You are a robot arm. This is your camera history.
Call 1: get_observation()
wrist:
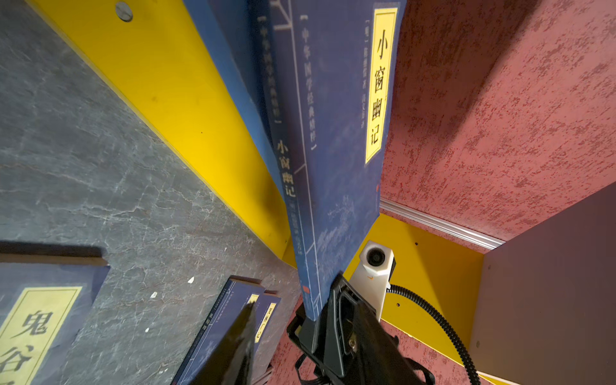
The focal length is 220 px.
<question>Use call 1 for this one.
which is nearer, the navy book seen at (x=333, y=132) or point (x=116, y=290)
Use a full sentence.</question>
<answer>The navy book seen at (x=333, y=132) and point (x=116, y=290) differ in depth, and the closer of them is the navy book seen at (x=333, y=132).</answer>
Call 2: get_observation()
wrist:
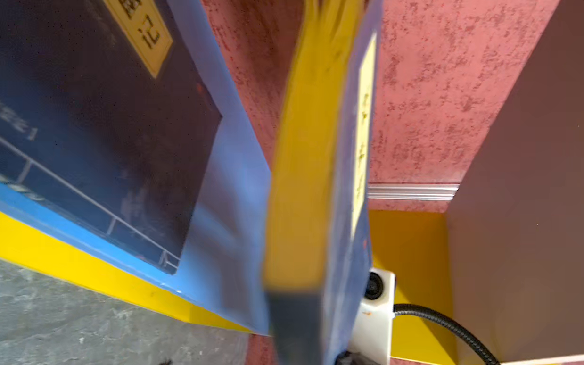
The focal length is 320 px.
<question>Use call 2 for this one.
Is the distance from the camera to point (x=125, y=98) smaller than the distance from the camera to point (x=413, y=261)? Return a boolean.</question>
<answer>True</answer>
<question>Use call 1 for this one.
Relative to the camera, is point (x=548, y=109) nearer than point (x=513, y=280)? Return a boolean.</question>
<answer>False</answer>
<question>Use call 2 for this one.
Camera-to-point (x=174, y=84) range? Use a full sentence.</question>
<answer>Point (x=174, y=84) is at a depth of 20.0 cm.</answer>
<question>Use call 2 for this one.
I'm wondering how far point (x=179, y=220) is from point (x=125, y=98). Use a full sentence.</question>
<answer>Going straight from point (x=125, y=98) to point (x=179, y=220) covers 8.5 cm.</answer>
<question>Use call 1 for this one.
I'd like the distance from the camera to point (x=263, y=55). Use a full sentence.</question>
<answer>The estimated depth of point (x=263, y=55) from the camera is 7.5 cm.</answer>
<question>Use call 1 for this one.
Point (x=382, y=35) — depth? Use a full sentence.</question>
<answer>Point (x=382, y=35) is at a depth of 13.0 cm.</answer>
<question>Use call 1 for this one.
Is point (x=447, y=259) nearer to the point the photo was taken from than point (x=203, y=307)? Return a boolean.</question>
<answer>False</answer>
